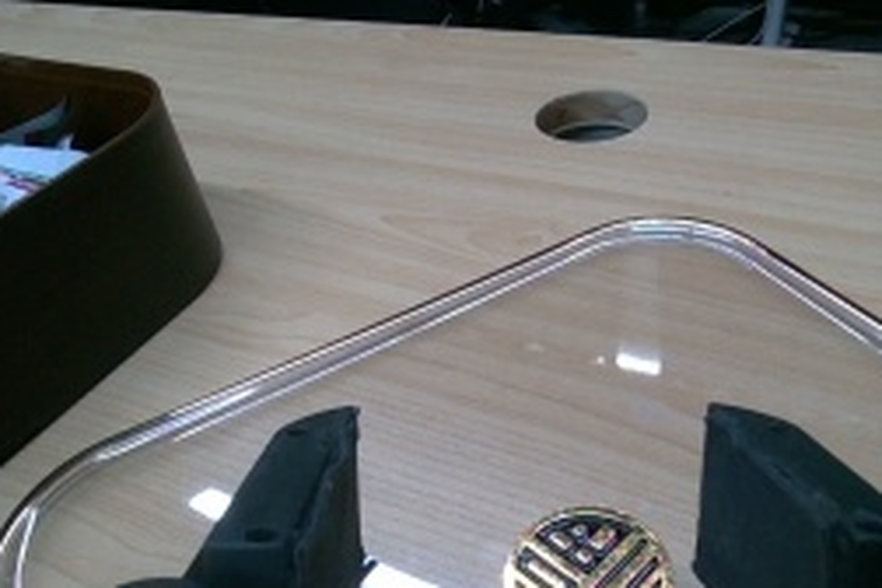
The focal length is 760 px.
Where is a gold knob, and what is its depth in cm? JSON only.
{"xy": [589, 586], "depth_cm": 14.8}
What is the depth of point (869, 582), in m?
0.07
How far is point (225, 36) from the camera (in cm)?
47.4
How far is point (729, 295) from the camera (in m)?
0.25
